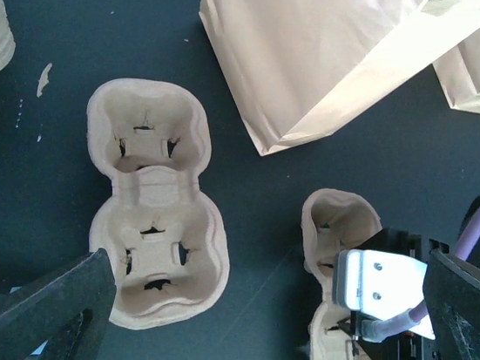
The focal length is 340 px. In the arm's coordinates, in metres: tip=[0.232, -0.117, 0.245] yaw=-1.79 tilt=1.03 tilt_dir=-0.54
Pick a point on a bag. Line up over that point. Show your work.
Bag: at (319, 26)
Spot straight below the gripper: (147, 312)
Offset right in the picture ~ 0.067 m
Offset up in the picture ~ 0.187 m
Picture right, in the arm's axes = (cos(yaw), sin(yaw)) = (cos(-1.79), sin(-1.79)) = (-0.217, -0.976)
Picture up, in the arm's axes = (-sin(yaw), cos(yaw)) = (0.976, -0.217)
Move = offset right * picture right + offset up * picture up = 0.067 * (-0.217, -0.976) + 0.187 * (0.976, -0.217) = (0.168, -0.106) m
New position = tip + move = (0.232, -0.117) + (0.168, -0.106) = (0.400, -0.223) m
Distance to move = sqrt(0.168**2 + (-0.106)**2) = 0.199 m
Lined up before the move (within 0.02 m)? 0.199 >= 0.02, so no
